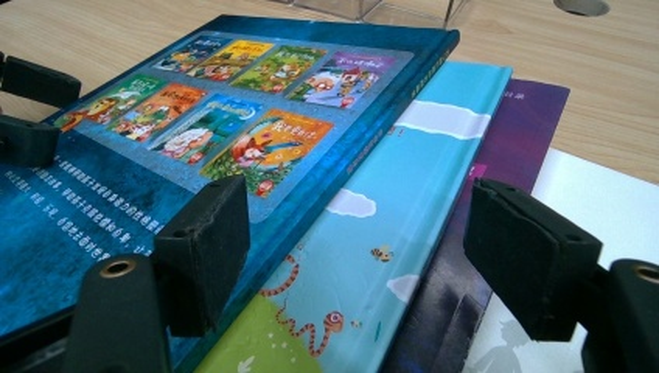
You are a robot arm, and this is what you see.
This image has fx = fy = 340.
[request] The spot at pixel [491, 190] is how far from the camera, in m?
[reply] It's 0.087 m away.
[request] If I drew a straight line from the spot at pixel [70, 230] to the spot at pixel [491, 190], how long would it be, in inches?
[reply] Roughly 6.4 in.
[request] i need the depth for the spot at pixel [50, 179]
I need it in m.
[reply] Estimated at 0.171 m.
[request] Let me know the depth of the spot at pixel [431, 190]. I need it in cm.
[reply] 13.1 cm from the camera.
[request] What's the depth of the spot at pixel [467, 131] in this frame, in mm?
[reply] Roughly 149 mm from the viewpoint.
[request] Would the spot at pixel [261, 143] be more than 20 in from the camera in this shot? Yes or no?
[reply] No.
